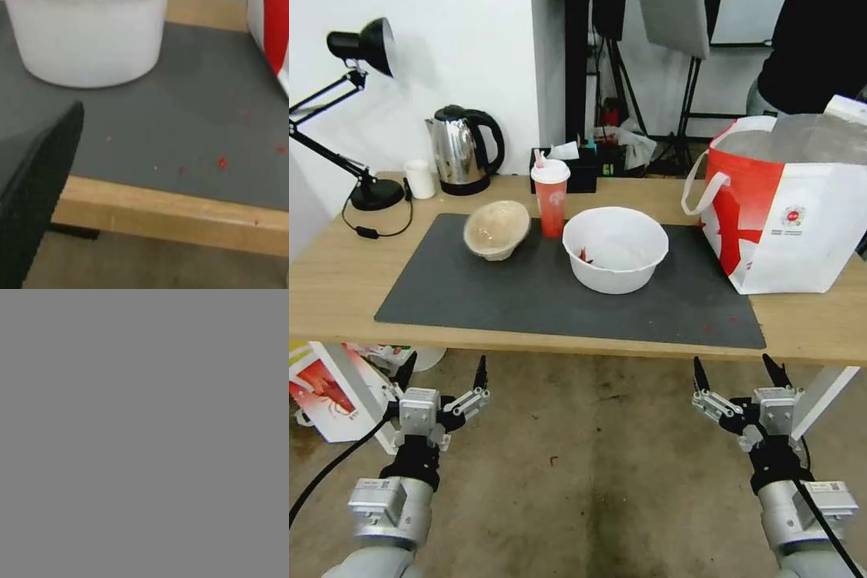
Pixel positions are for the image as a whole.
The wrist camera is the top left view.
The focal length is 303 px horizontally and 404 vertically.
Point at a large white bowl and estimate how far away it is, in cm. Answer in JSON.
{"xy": [83, 19], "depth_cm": 32.2}
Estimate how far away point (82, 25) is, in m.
0.327
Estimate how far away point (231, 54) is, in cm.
50.5
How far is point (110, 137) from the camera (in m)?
0.296
